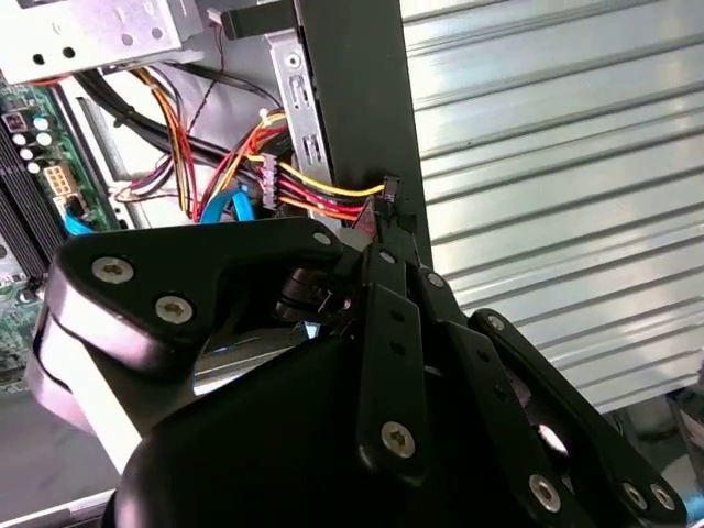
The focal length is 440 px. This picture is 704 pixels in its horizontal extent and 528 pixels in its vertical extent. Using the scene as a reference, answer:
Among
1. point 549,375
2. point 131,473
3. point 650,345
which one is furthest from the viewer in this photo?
point 650,345

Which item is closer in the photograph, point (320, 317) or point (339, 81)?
point (320, 317)

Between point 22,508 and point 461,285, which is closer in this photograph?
point 22,508

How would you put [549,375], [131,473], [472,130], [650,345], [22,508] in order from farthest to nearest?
1. [650,345]
2. [472,130]
3. [22,508]
4. [549,375]
5. [131,473]

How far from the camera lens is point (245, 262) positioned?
0.094m

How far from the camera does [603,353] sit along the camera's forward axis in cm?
48.8

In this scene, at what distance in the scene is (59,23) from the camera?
0.474 ft

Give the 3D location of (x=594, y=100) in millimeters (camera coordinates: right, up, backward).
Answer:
(208, 137, -366)

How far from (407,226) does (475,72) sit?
0.238 metres

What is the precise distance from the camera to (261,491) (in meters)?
0.057

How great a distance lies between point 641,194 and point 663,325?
0.568ft

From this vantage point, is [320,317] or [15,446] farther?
[15,446]

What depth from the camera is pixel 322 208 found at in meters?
0.175

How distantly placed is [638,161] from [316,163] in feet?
1.187

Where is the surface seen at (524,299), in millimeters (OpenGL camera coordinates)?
(176, -39, -440)

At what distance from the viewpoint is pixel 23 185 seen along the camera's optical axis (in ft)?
0.940

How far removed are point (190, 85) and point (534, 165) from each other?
0.286 m

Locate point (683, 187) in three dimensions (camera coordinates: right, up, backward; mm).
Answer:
(325, 72, -420)

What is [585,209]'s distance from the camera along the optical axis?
409mm

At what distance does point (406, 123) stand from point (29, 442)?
13.12 inches

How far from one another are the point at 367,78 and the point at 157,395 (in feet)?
0.445

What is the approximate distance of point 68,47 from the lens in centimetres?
14.9

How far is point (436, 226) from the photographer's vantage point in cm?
38.9
